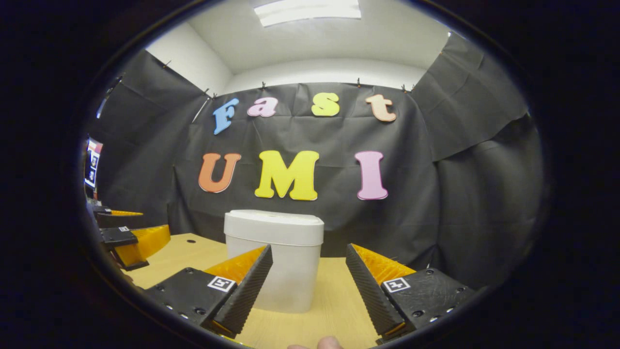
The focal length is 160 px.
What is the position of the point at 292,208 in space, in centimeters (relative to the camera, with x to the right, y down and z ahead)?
(-10.2, 15.9, 78.9)

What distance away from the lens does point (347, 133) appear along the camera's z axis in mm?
861

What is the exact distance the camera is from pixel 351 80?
997 millimetres

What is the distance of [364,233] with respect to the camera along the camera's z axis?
730 mm

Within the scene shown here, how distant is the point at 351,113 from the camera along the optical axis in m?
0.89

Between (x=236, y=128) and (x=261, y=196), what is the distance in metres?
0.58

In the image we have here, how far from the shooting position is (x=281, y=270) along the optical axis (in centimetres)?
25.0

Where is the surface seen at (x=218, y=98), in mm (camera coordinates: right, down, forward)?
(-854, -852, 1020)

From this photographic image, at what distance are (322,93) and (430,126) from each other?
2.615 ft

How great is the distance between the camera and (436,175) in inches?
27.38

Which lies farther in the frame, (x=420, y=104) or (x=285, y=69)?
(x=285, y=69)

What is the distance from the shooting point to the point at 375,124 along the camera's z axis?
0.83m

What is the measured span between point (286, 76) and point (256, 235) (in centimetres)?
181.0

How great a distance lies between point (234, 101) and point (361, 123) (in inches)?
39.80

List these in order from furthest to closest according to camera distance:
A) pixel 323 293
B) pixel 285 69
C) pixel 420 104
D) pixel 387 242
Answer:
pixel 285 69, pixel 420 104, pixel 387 242, pixel 323 293

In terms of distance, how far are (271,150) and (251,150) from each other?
13.6cm

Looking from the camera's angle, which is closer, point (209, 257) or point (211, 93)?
point (209, 257)

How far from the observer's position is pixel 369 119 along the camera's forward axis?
84.6cm

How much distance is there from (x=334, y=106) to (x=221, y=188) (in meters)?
0.94

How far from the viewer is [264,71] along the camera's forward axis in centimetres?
142.1

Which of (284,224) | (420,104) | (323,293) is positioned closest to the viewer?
(284,224)

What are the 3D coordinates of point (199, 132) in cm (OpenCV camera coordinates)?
(-89.8, -44.1, 92.4)

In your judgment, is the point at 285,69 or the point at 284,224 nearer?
the point at 284,224
